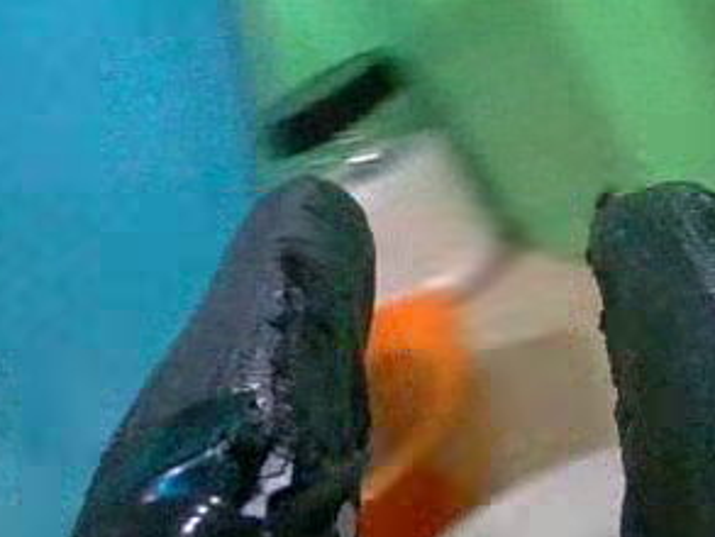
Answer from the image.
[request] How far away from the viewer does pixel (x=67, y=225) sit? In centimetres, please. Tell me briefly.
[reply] The camera sees pixel (x=67, y=225) at a depth of 18.9 cm.
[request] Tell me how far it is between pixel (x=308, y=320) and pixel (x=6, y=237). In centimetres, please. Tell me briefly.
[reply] distance from pixel (x=308, y=320) to pixel (x=6, y=237) is roughly 15.3 cm
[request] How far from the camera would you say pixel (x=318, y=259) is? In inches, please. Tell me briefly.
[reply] Relative to the camera, pixel (x=318, y=259) sits at a depth of 3.2 in.
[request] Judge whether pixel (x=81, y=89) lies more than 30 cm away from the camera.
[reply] no
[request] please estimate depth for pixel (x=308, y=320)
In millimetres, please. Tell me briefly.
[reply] The estimated depth of pixel (x=308, y=320) from the camera is 74 mm.
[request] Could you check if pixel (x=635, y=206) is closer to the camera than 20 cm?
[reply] yes
